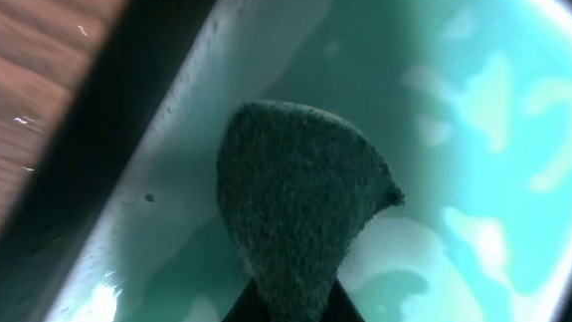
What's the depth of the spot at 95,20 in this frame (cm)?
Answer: 9.2
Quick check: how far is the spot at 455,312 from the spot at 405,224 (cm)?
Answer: 4.3
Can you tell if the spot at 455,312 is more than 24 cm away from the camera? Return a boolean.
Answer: false
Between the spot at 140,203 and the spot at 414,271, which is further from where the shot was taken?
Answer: spot at 414,271
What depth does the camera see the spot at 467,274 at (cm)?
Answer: 12.2
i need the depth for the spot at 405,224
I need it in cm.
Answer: 11.5
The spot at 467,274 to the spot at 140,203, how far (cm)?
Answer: 12.0
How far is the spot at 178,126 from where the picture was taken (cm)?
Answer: 9.6
